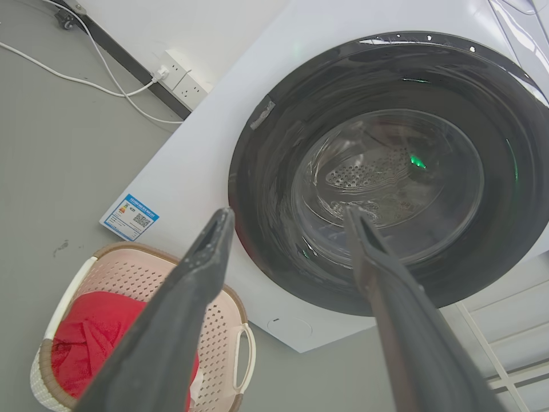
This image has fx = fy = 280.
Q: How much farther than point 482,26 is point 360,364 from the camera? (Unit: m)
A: 0.711
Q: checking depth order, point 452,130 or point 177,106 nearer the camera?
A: point 452,130
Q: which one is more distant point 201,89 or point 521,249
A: point 201,89
